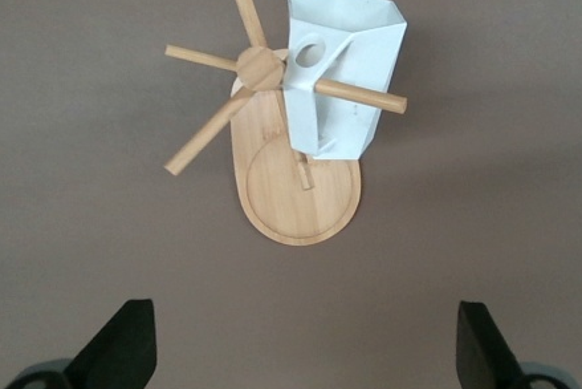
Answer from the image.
Tell me the gap between the fingertips and the rack at (x=300, y=202). (Unit: inches) Round it.
16 in
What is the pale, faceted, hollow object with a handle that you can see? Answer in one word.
Mug
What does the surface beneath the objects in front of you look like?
A plain, grey-brown surface
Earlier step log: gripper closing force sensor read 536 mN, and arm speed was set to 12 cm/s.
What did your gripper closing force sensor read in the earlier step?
It read 536 mN.
Need to align with the cup at (x=353, y=32): what's my horizontal and vertical correction (inches)? Round it.
Right by 1 in and up by 4 in
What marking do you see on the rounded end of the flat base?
A circular groove is cut into the rounded end of the base.
What's the remaining forward stroke to the cup at (x=353, y=32) (inches)? Round it.
7 in
